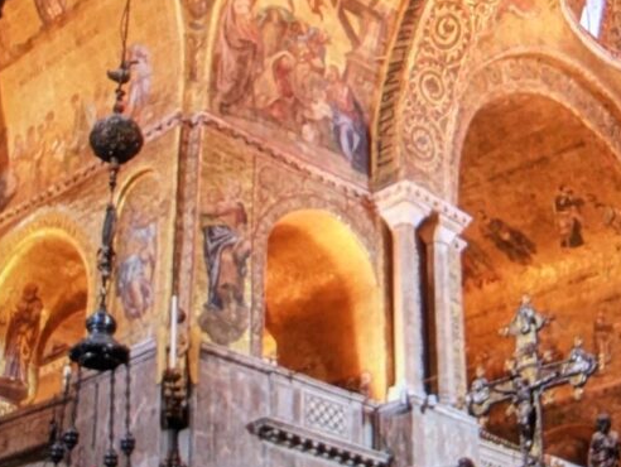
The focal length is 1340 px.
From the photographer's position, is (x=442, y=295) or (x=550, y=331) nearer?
(x=442, y=295)

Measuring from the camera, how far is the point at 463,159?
1968cm

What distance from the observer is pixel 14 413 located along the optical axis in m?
14.6

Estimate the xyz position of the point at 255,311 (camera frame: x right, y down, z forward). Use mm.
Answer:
(-556, 793, 13752)

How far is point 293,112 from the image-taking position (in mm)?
15144

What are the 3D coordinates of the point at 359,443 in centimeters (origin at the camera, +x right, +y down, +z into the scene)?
(50, 218, 1385)

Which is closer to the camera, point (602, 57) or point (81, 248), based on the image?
point (81, 248)

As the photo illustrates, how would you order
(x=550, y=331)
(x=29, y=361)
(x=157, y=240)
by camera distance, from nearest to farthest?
(x=157, y=240), (x=29, y=361), (x=550, y=331)

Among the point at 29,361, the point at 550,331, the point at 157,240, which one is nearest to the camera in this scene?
the point at 157,240

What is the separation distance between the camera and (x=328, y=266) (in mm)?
15547

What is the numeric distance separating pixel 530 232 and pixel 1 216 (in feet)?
26.8

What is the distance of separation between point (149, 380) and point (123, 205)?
2.44 metres

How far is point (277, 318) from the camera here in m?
16.1

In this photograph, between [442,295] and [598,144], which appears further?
[598,144]

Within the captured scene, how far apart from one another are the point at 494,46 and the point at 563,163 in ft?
9.52

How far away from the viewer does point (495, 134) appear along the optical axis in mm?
19165

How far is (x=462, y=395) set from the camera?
48.4ft

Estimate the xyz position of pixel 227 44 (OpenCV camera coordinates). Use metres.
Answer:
(-0.89, -2.05, 14.69)

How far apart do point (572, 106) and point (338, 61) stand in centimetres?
432

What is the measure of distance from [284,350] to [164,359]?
375 centimetres

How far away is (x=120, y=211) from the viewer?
14582 millimetres

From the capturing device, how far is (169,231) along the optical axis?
44.8 feet

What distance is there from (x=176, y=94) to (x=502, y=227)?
7.64 meters
